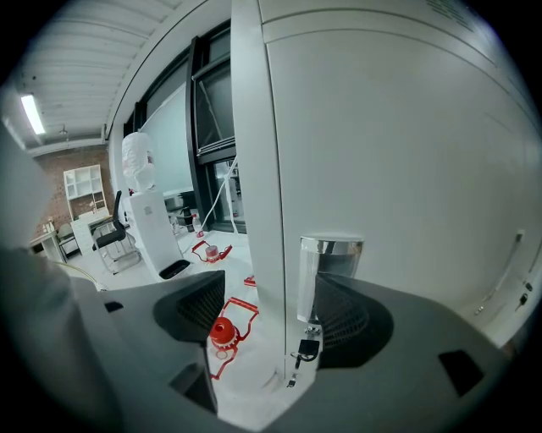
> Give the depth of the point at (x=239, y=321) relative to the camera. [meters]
Estimated at 0.279 m.
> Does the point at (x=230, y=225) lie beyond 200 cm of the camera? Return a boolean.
false
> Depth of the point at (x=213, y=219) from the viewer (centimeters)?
It's roughly 124.3 cm from the lens.
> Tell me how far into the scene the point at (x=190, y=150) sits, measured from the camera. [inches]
I'd estimate 38.0 in.
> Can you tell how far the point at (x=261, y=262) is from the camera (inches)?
The point at (x=261, y=262) sits about 4.3 in away.
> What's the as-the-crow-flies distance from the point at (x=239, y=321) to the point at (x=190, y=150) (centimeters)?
Around 125.2 cm, point to point.
